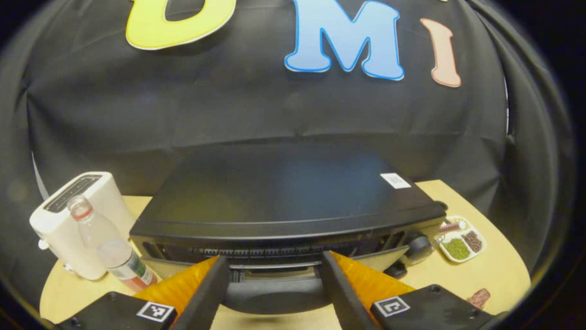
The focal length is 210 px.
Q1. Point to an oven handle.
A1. (273, 292)

